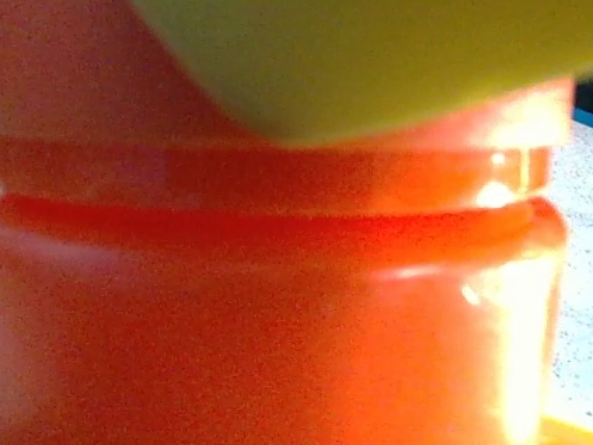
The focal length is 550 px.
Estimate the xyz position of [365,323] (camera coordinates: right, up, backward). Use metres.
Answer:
(0.005, -0.008, -0.043)

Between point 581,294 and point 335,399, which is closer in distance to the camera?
point 335,399

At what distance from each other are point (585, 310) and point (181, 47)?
0.39m

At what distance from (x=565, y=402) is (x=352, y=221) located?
0.32 m

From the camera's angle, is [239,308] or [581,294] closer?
[239,308]

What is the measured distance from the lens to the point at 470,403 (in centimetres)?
4.9

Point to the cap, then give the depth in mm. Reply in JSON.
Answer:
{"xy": [65, 54], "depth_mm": 42}

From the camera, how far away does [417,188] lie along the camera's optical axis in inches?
1.85

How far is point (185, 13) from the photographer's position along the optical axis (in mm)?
38

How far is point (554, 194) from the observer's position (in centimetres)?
46.1

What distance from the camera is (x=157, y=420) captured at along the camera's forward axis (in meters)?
0.04

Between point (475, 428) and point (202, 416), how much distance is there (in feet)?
0.08

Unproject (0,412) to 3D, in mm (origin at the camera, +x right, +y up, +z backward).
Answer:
(-28, -18, -49)

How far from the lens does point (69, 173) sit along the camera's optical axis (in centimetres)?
4.5

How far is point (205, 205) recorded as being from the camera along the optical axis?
0.04m

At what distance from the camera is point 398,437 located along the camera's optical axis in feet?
0.15
